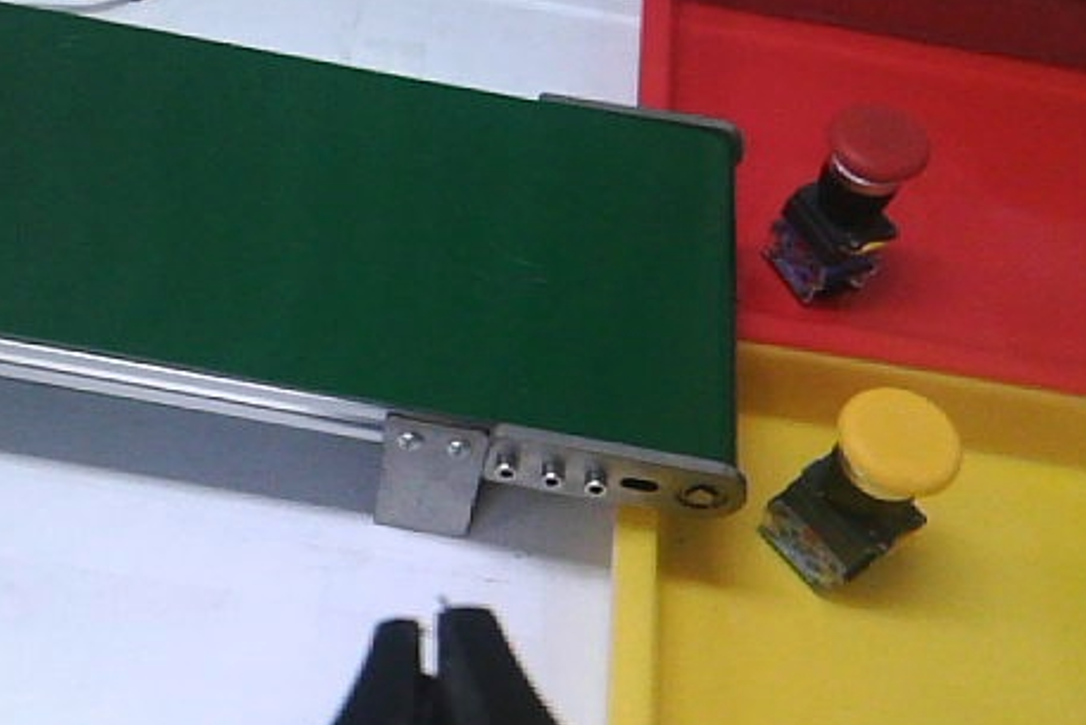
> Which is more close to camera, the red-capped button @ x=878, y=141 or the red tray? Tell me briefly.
Going with the red-capped button.
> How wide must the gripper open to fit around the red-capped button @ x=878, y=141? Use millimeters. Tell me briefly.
Approximately 35mm.
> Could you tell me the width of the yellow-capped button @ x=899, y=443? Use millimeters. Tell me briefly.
37mm wide.
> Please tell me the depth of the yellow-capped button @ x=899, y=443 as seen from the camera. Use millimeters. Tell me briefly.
About 360mm from the camera.
